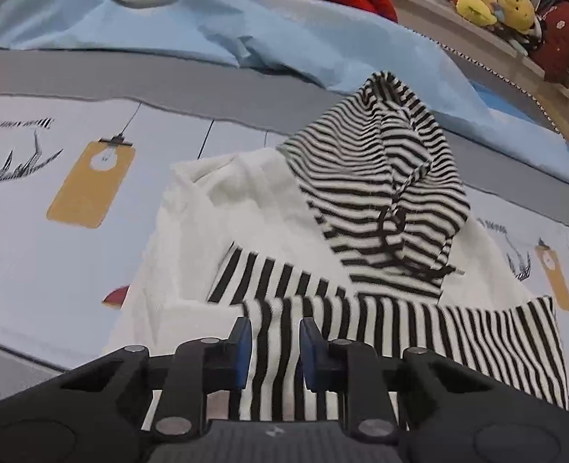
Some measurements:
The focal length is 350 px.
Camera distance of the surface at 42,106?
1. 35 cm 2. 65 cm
1.
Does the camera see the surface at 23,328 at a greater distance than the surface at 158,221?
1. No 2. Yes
1.
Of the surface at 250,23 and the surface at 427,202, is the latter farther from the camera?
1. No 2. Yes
1.
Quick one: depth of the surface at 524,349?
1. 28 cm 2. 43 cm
1.
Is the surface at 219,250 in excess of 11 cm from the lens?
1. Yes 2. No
1.
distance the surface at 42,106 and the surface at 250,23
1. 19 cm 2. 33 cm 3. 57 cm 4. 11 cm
2.
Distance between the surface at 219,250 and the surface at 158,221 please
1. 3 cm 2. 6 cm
2.
